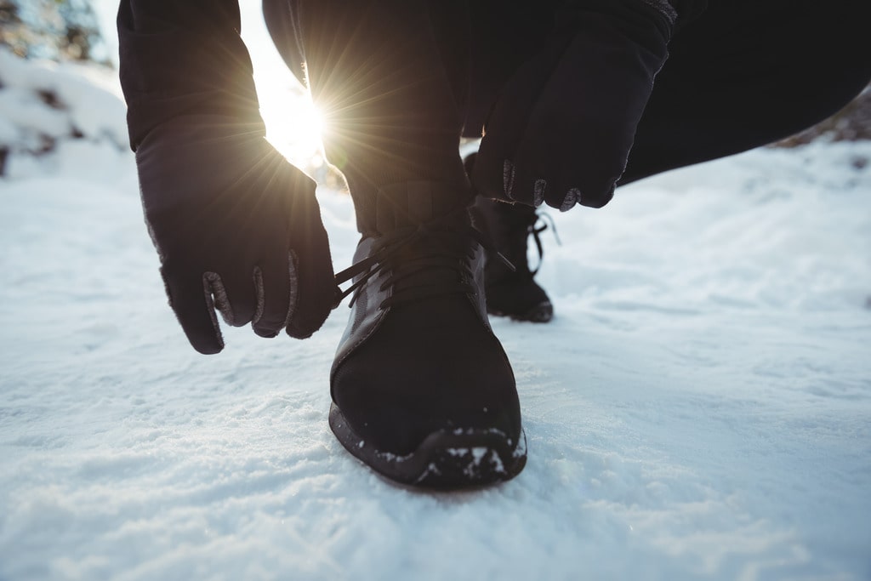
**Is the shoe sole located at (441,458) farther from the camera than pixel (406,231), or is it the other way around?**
Given the shoe sole located at (441,458) and pixel (406,231), the farther one from the lens is pixel (406,231).

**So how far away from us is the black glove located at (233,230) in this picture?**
The distance between the lens and the black glove located at (233,230) is 0.299 meters.

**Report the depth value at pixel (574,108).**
Pixel (574,108) has a depth from the camera of 0.320 meters.

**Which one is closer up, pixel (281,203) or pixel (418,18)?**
Comparing pixel (281,203) with pixel (418,18), the nearer to the camera is pixel (281,203).

